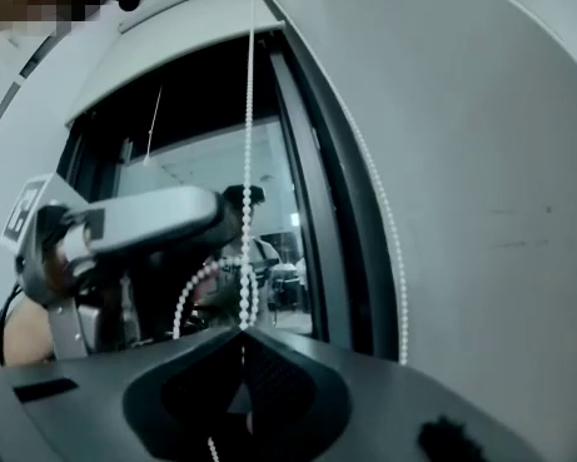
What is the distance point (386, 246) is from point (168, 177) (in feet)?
1.980

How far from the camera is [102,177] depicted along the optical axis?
445 millimetres

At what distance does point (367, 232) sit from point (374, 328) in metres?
0.117

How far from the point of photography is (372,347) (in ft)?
0.693

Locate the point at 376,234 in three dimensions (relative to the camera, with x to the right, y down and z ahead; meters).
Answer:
(0.109, 0.005, 0.234)

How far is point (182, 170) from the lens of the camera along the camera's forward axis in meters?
0.513

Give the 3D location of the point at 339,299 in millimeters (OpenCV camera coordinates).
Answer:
(73, 94, 256)

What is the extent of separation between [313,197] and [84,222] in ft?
0.887

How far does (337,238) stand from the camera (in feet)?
0.898

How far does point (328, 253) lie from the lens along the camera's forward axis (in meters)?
0.270

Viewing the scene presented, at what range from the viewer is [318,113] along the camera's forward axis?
0.955 ft

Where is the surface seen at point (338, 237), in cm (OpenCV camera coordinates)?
(7.2, 0.9, 27.5)

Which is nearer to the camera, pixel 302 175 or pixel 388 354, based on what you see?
pixel 388 354

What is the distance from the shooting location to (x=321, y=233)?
0.906 feet

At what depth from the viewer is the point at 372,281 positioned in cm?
22.3

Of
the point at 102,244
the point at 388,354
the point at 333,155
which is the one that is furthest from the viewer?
the point at 333,155

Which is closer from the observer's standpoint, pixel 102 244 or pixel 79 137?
pixel 102 244

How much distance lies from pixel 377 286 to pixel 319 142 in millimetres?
241

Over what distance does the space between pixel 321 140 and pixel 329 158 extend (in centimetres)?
4.3

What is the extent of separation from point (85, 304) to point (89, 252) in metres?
0.044

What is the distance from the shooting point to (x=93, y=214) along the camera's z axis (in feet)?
0.234

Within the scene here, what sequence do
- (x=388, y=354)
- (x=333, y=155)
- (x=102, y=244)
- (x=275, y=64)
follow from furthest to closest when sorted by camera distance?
(x=275, y=64)
(x=333, y=155)
(x=388, y=354)
(x=102, y=244)
